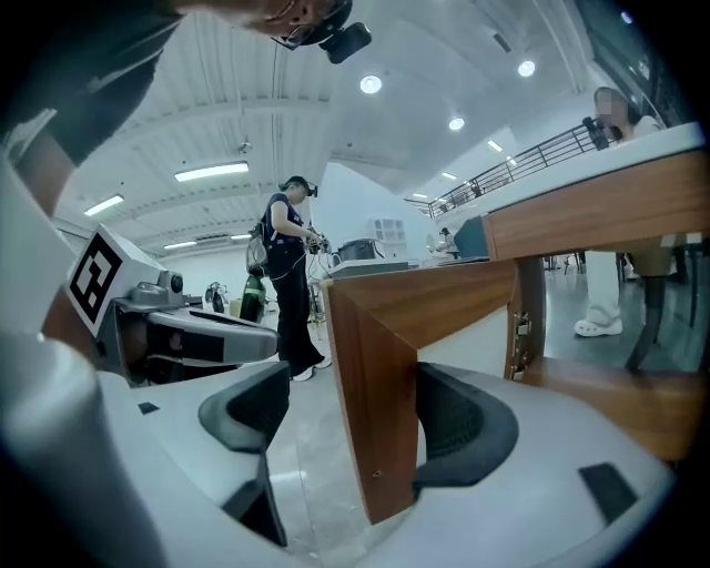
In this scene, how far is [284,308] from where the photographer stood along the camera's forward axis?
1124mm

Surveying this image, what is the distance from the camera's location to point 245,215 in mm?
3762

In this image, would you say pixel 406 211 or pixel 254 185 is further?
pixel 406 211

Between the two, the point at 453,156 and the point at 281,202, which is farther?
the point at 453,156

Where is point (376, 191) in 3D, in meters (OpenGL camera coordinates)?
(0.576, 2.348, -4.107)

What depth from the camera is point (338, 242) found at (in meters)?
3.272

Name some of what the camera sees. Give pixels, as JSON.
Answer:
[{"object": "cabinet door", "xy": [377, 334]}]

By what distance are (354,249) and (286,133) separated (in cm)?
196.2

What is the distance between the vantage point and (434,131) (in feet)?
13.738

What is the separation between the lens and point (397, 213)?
14.019 ft

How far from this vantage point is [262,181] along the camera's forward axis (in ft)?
8.768

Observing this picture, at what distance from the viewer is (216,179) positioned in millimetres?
2198

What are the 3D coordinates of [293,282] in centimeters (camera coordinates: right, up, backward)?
(-42.6, -1.4, -112.7)

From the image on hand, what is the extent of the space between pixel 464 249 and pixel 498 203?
479.4 centimetres

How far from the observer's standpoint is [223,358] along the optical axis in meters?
0.098

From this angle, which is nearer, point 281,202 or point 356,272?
point 356,272

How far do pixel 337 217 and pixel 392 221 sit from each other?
60.24 inches

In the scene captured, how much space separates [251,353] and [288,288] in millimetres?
1070
